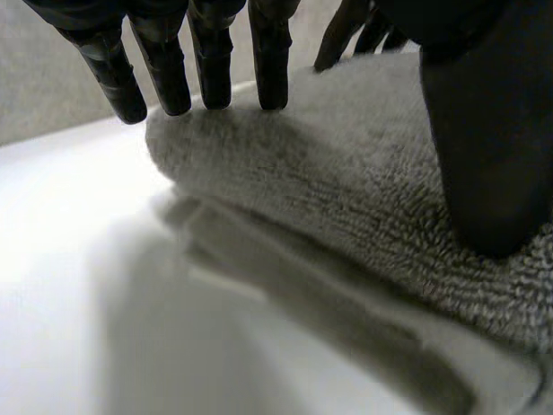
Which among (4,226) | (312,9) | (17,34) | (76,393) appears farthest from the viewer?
(312,9)

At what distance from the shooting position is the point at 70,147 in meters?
0.496

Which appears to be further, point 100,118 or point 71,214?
point 100,118

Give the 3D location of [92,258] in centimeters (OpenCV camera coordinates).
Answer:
(-14.4, 4.0, 27.5)

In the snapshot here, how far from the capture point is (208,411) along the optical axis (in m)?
0.166

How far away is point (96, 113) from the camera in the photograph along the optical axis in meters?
0.601

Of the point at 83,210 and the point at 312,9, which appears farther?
the point at 312,9

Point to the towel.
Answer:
(352, 218)

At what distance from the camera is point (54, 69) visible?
55.2 centimetres

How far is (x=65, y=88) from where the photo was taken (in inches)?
22.32

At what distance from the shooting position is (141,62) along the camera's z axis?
0.612 m

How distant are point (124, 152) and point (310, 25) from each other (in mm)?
533

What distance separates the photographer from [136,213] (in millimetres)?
322

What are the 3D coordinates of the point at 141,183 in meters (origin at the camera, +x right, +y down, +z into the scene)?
(-0.144, -0.025, 0.376)

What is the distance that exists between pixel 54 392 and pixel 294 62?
0.750 meters

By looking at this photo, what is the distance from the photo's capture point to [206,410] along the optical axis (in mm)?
167

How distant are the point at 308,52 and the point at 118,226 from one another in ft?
2.126

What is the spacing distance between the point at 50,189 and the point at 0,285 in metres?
0.155
